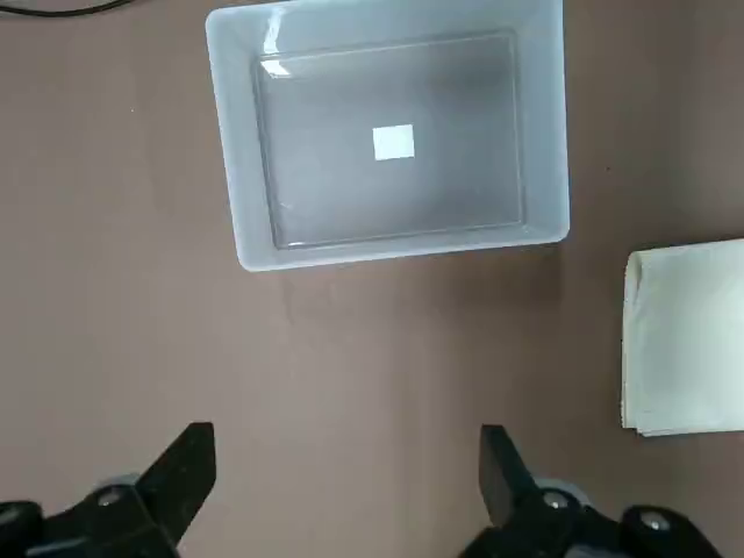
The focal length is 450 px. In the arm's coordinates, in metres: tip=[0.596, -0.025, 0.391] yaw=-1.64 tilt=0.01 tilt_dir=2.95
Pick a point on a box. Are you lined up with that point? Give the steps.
Box: pixel (395, 250)
Spot straight below the gripper: (373, 282)
Offset right in the picture: about 0.025 m
Offset up in the picture: about 0.044 m
Picture right, in the arm's axes = (cos(yaw), sin(yaw)) = (cos(-1.64), sin(-1.64)) = (-0.069, -0.998)
Picture up, in the arm's axes = (-sin(yaw), cos(yaw)) = (0.998, -0.069)
Move = offset right * picture right + offset up * picture up = 0.025 * (-0.069, -0.998) + 0.044 * (0.998, -0.069) = (0.042, -0.028) m
Goal = tip + move = (0.596, -0.025) + (0.042, -0.028) = (0.638, -0.053) m
Distance to move = sqrt(0.042^2 + (-0.028)^2) = 0.050 m
Lined up (within 0.02 m)? 0.050 >= 0.02, so no
